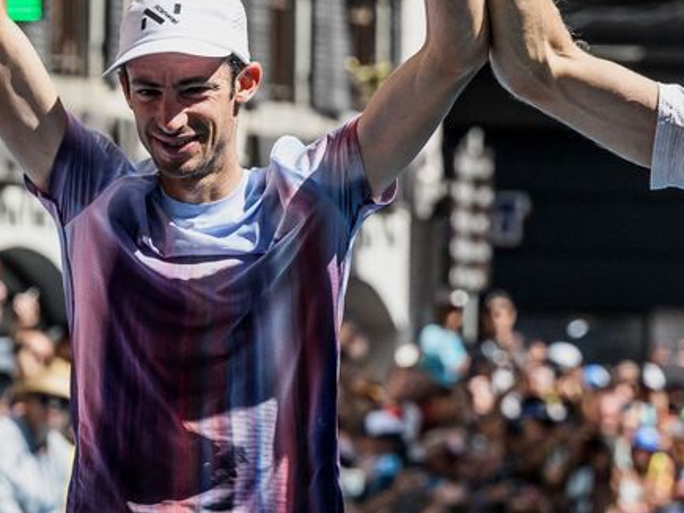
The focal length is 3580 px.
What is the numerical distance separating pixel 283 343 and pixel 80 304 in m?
0.40

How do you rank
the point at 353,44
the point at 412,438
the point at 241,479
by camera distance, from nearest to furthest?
the point at 241,479 → the point at 412,438 → the point at 353,44

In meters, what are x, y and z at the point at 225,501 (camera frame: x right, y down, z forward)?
(-0.21, 0.45, 6.60)

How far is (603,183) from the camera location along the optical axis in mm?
35982

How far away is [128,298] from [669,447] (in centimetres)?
1992

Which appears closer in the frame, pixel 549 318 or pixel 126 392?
pixel 126 392

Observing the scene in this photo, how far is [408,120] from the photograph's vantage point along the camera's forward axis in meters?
6.82

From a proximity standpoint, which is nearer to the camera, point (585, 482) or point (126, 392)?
point (126, 392)

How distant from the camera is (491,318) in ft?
83.0

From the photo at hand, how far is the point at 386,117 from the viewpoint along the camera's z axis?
6838mm

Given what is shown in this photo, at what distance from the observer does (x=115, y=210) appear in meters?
6.78

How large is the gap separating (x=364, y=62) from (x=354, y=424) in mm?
11868

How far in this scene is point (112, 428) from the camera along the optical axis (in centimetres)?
662

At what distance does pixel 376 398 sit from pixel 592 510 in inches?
123

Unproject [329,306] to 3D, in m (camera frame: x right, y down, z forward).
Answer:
(-0.02, 0.09, 6.73)

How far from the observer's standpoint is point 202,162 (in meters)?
6.70

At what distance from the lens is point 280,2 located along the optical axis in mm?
29286

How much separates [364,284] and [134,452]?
24.4 m

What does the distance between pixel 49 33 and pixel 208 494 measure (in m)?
17.9

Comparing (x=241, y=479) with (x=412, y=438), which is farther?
(x=412, y=438)

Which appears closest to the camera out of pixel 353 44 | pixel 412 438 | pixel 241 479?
pixel 241 479

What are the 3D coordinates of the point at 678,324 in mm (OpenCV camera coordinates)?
(3333, 677, 35587)

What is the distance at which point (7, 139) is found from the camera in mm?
6974
